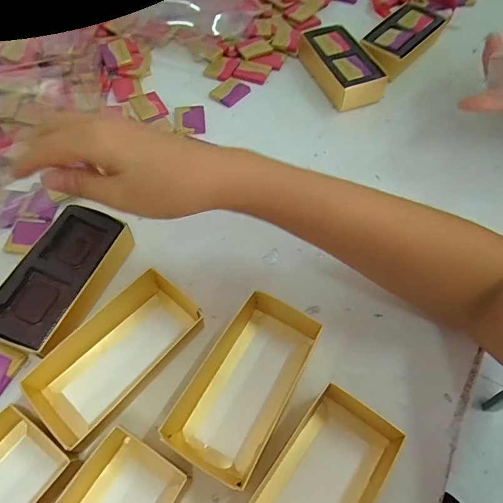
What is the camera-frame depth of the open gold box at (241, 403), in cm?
27.0
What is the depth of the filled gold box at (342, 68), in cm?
45.3
